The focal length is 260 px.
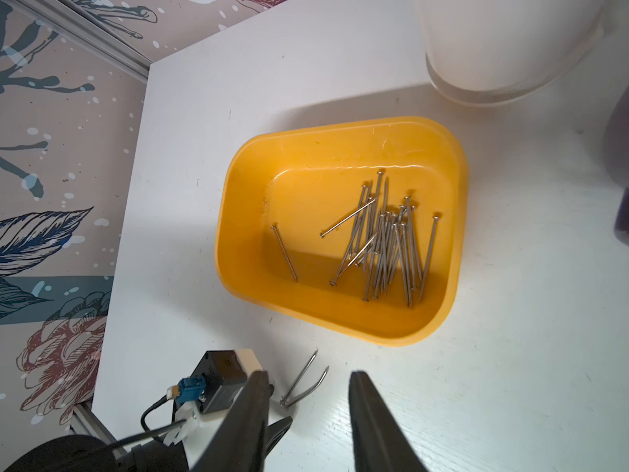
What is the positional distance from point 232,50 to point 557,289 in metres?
0.50

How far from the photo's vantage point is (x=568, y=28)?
6.22 inches

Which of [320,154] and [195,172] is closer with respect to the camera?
[320,154]

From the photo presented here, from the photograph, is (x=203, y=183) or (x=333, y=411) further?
(x=203, y=183)

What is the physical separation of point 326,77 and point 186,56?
33.4 centimetres

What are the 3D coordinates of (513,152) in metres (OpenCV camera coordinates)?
(0.166, -0.066, 0.226)

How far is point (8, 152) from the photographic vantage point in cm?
44.2

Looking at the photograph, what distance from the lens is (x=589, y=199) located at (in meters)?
0.20

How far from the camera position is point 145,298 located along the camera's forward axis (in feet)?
1.56

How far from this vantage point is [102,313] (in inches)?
23.18

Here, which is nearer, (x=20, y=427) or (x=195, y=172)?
(x=195, y=172)

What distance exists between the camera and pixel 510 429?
0.683 feet

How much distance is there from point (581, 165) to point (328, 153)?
0.663 ft

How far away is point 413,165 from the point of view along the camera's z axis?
259 mm

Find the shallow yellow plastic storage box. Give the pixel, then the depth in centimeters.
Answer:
(337,127), 23.4 centimeters

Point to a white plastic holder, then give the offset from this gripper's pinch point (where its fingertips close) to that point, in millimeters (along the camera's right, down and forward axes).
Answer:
[501, 40], offset (112, -157, 62)

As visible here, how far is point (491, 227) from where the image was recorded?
22.7 centimetres

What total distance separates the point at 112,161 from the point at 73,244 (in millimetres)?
181

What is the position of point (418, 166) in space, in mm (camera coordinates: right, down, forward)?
(99, -62, 258)
